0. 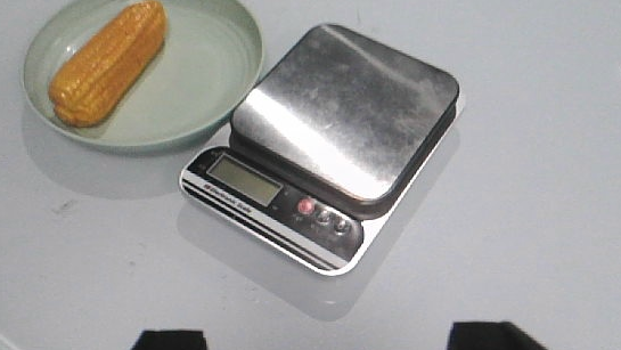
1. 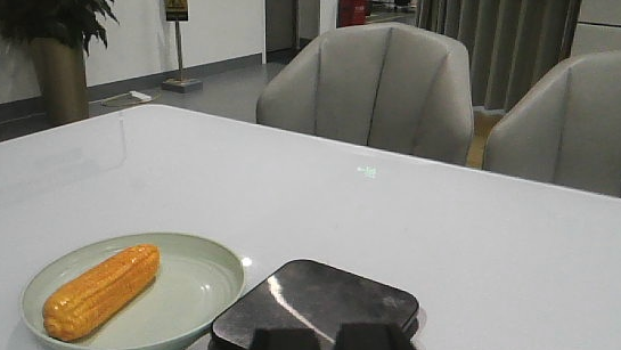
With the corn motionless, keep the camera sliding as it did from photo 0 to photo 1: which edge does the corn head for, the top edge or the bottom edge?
the bottom edge

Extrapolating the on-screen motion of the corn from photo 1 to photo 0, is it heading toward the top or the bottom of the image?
the top

